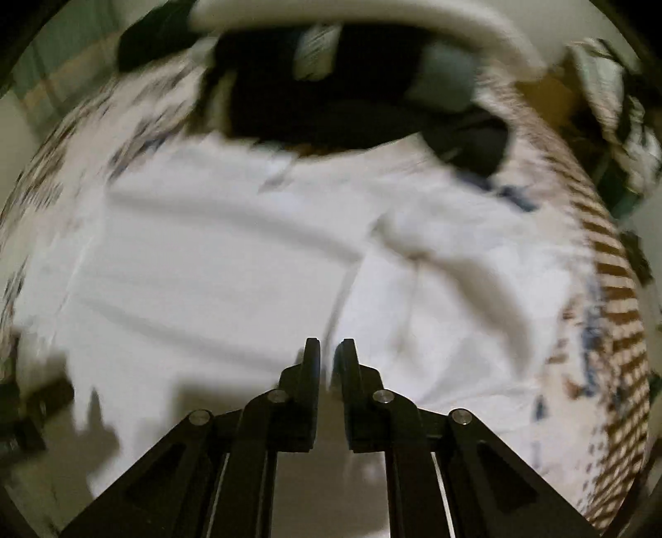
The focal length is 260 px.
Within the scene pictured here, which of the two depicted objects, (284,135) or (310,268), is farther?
(284,135)

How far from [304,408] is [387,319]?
0.07 metres

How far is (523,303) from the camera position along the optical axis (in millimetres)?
118

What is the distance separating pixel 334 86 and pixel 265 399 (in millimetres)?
220

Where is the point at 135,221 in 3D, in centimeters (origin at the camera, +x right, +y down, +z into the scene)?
(-16.7, -5.0, 16.8)

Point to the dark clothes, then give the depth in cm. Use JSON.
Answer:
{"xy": [331, 108], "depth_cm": 17.8}

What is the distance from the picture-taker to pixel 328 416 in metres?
0.10

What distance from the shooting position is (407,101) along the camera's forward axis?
6.46 inches

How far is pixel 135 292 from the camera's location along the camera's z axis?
0.438 ft

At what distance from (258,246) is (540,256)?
7.55 inches

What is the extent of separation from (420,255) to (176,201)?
0.617 feet

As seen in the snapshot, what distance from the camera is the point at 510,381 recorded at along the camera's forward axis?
107 mm

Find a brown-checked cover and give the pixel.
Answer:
[615,299]

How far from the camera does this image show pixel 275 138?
0.683 feet

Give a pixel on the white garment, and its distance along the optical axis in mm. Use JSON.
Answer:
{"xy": [216, 265], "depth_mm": 140}

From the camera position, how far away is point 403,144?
181 mm

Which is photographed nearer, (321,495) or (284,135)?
(321,495)

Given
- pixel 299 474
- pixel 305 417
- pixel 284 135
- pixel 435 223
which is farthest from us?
pixel 284 135

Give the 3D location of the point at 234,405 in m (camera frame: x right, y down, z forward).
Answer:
(-0.045, 0.061, 0.105)

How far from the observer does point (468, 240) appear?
14.1cm
